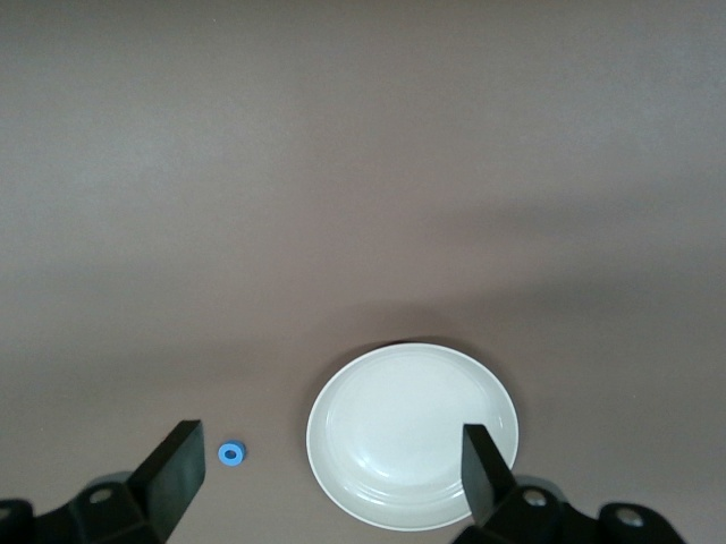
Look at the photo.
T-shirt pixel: not in this picture
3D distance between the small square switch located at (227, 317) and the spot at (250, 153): not in this picture
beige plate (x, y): (411, 435)
